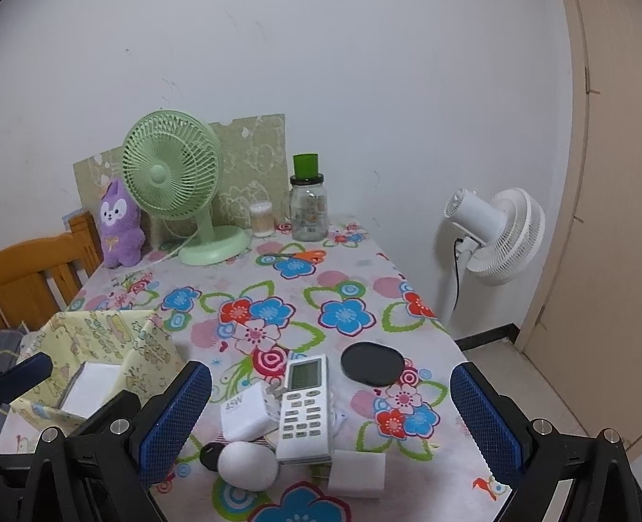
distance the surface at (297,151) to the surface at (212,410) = 0.600 m
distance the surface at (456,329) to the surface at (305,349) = 0.996 m
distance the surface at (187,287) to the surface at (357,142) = 0.527 m
